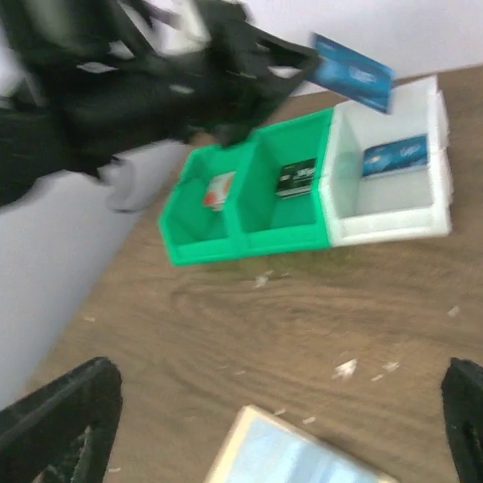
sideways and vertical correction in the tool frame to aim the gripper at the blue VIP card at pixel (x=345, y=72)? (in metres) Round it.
right 0.05 metres and up 0.06 metres
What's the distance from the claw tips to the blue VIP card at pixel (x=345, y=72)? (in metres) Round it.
0.31 metres
